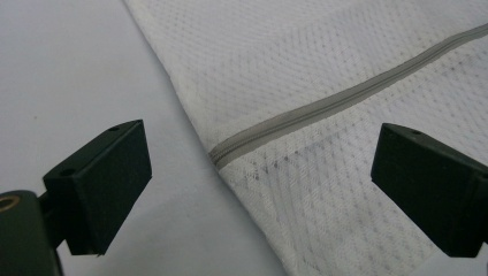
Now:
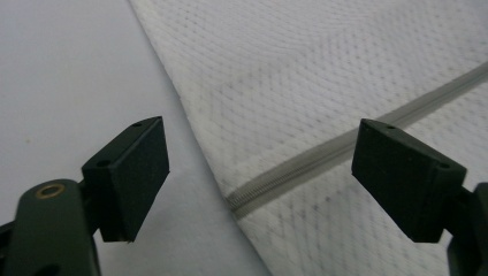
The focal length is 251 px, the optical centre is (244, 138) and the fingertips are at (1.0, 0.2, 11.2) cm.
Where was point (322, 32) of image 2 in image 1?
[293, 27]
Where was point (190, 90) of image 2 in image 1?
[179, 72]
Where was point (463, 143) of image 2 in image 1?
[413, 110]
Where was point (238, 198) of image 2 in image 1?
[219, 151]
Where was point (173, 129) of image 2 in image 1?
[164, 106]
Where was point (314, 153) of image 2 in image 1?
[285, 117]
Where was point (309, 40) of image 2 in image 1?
[281, 33]
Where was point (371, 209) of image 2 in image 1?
[334, 162]
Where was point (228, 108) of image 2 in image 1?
[211, 86]
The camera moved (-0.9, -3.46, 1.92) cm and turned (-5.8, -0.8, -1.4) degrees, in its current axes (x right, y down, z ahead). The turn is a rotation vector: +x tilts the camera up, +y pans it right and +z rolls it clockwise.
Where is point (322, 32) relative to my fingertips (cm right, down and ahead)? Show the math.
Same point in image 1: (293, 27)
Lens distortion: small
Without the rotation = (293, 27) rotated by (5.8, 0.8, 1.4) degrees = (302, -4)
Disparity in y = -4 − 32 = -36 px
Pixels from centre = -4 − 138 = -142 px
Depth = (focal length × move down − pixels from centre × move ahead) ÷ disparity = (251 × (-3.46) − (-142) × 1.92) ÷ (-36) = (-868.46 − (-272.64)) ÷ (-36) = -595.82 ÷ (-36) = 16.6 cm
Right of the camera = (x − centre x) × depth ÷ focal length = (322 − 244) × 16.6 ÷ 251 = 5.2 cm
Down from the camera = (y − centre y) × depth ÷ focal length = (32 − 138) × 16.6 ÷ 251 = -7.0 cm
From the fingertips = (right, down, depth) − fingertips = (5.2, -7.0, 16.6) − (1.0, 0.2, 11.2) = (4.2, -7.2, 5.4) cm
Between the fingers? no
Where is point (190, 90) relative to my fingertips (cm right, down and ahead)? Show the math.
Same point in image 1: (179, 72)
Lens distortion: small
Without the rotation = (179, 72) rotated by (5.8, 0.8, 1.4) degrees = (183, 43)
Disparity in y = 43 − 90 = -47 px
Pixels from centre = 43 − 138 = -95 px
Depth = (focal length × move down − pixels from centre × move ahead) ÷ disparity = (251 × (-3.46) − (-95) × 1.92) ÷ (-47) = (-868.46 − (-182.4)) ÷ (-47) = -686.06 ÷ (-47) = 14.6 cm
Right of the camera = (x − centre x) × depth ÷ focal length = (190 − 244) × 14.6 ÷ 251 = -3.1 cm
Down from the camera = (y − centre y) × depth ÷ focal length = (90 − 138) × 14.6 ÷ 251 = -2.8 cm
From the fingertips = (right, down, depth) − fingertips = (-3.1, -2.8, 14.6) − (1.0, 0.2, 11.2) = (-4.1, -3.0, 3.4) cm
Between the fingers? no
